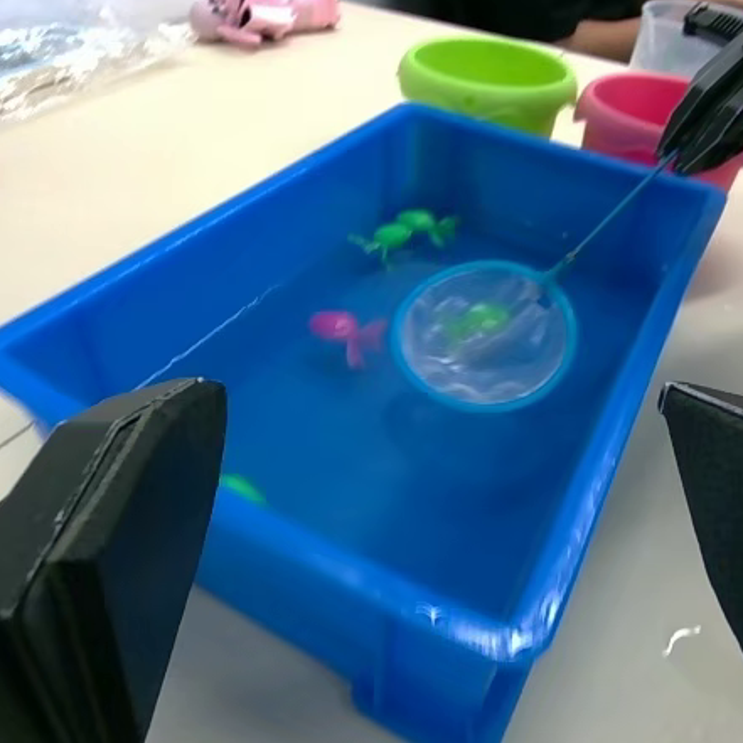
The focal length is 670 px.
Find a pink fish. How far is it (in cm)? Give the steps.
Pixel: (336, 327)
Endpoints: (310, 331), (379, 347)
Size in the image = sqrt((379 - 310)^2 + (347 - 331)^2) = 71 px
Physical size ≈ 3.5 cm
Depth = focal length * physical size / size in the image = 670 * 3.5 / 71 = 33.0 cm
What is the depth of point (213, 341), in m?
0.301
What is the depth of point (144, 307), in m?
0.263
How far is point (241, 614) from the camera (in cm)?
23.0
